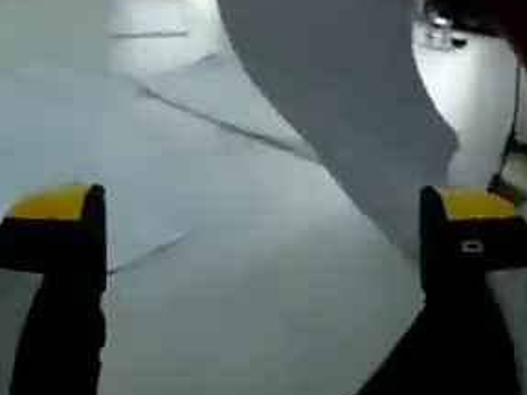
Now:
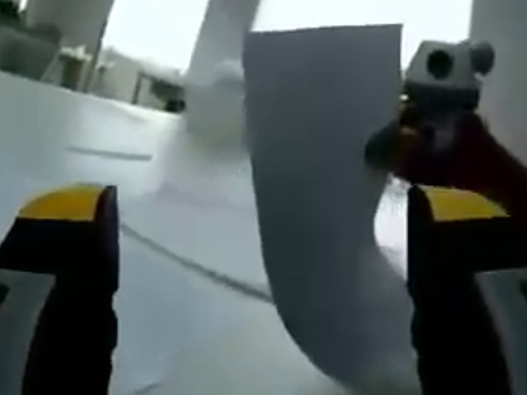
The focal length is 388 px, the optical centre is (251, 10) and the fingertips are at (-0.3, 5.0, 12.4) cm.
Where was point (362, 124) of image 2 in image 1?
out of view
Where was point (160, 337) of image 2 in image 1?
[191, 197]
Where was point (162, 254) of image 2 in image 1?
[201, 119]
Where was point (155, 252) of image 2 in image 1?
[194, 118]
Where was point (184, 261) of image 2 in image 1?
[222, 124]
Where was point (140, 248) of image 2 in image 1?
[180, 116]
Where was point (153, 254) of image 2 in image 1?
[193, 120]
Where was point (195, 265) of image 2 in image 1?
[233, 127]
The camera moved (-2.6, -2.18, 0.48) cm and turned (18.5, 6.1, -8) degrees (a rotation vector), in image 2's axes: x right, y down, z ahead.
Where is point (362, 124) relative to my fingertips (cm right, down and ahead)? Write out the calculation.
Match in image 1: out of view, so can't triangulate
Depth by eye: about 18.3 cm
Right of the camera: about 5.6 cm
Down from the camera: about 5.7 cm
Offset = (right, down, depth) - fingertips = (5.6, 5.7, 18.3) - (-0.3, 5.0, 12.4) = (5.9, 0.7, 5.9) cm
Between the fingers? no
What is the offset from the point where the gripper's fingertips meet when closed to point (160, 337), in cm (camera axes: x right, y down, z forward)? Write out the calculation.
Match in image 1: (191, 197)
Lens distortion: too large to triangulate
Depth by eye: about 17.4 cm
Right of the camera: about -5.7 cm
Down from the camera: about 20.5 cm
Offset = (right, down, depth) - fingertips = (-5.7, 20.5, 17.4) - (-0.3, 5.0, 12.4) = (-5.4, 15.5, 5.0) cm
Between the fingers? no
